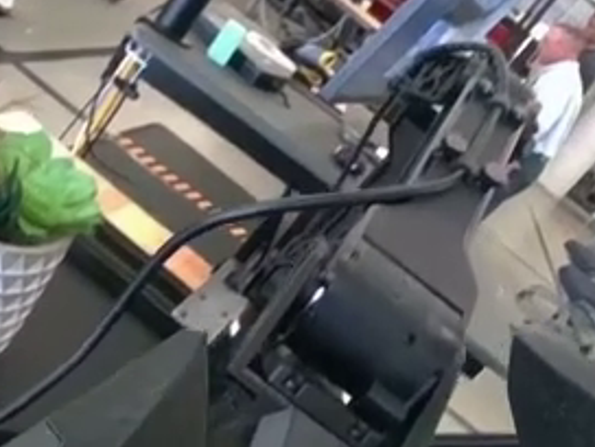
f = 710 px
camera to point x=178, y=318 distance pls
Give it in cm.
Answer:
70.8
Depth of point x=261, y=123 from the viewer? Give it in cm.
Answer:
99.9
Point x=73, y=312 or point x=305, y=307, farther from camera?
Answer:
point x=73, y=312
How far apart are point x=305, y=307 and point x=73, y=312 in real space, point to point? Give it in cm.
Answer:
43.3
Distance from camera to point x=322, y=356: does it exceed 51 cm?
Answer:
No
